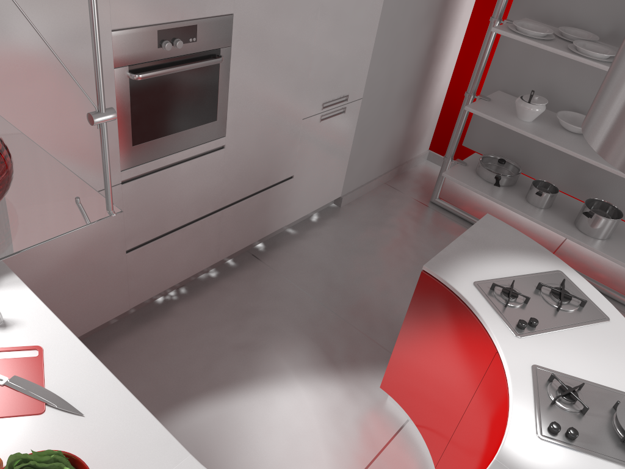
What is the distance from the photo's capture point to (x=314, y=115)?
323 cm

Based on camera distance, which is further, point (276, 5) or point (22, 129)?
point (276, 5)

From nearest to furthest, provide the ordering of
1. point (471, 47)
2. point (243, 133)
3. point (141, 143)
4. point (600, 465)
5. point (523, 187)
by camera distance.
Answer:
point (600, 465), point (141, 143), point (243, 133), point (523, 187), point (471, 47)

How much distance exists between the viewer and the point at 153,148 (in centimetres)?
239

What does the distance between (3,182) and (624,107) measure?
4.41ft

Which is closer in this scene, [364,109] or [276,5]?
[276,5]

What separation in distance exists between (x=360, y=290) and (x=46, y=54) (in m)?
2.15

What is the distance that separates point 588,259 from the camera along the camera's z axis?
4005 millimetres

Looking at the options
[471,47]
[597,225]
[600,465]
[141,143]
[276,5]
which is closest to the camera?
[600,465]

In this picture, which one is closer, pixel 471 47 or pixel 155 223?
pixel 155 223

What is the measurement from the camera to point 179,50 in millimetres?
2241

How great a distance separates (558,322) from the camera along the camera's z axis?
2.02m

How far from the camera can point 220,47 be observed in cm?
241

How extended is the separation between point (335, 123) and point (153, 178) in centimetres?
138

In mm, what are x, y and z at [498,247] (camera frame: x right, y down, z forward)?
(818, 55, 2374)

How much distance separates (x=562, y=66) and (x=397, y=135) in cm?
123

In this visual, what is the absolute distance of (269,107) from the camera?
2.87 meters

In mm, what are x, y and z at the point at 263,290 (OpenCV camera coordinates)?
(-287, 334, 3206)

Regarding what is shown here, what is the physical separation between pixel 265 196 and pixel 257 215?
0.13m

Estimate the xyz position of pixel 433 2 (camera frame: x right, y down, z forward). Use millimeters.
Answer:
(818, -1564, 3655)

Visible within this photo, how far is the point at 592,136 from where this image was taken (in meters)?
1.42

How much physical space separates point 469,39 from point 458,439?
3233 millimetres

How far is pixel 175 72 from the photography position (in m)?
2.23
